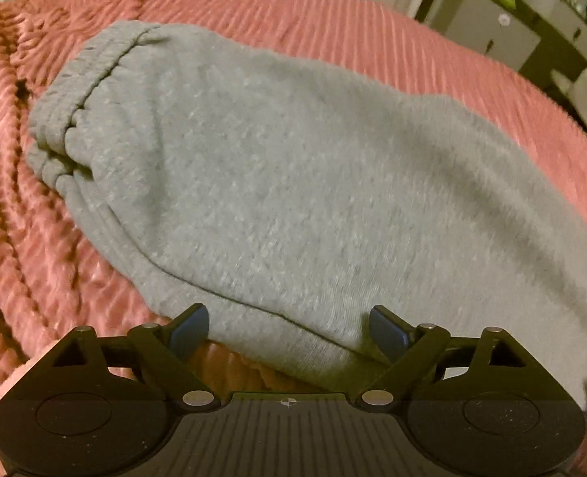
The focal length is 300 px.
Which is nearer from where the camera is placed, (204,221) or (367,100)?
(204,221)

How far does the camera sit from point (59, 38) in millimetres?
205

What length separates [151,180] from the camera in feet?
0.505

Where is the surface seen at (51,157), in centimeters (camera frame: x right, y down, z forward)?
(-17.2, -5.8, 16.2)

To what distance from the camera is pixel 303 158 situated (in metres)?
0.193

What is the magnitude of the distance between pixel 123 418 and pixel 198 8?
407 mm

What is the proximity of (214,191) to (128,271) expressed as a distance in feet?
0.223

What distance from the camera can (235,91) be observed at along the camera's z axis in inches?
7.58

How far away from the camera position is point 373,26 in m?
0.316

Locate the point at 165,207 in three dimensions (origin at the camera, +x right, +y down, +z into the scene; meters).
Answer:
(-0.071, -0.017, 0.160)

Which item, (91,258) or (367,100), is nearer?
(91,258)

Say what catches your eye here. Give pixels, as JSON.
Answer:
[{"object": "pink ribbed bedspread", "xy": [22, 252]}]

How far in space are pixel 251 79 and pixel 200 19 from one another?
0.582ft

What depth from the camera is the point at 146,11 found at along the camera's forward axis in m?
0.271

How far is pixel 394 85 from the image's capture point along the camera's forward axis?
0.276 metres

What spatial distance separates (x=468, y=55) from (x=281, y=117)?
39.1cm

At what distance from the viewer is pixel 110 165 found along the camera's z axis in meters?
0.141

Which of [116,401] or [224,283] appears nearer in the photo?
[116,401]
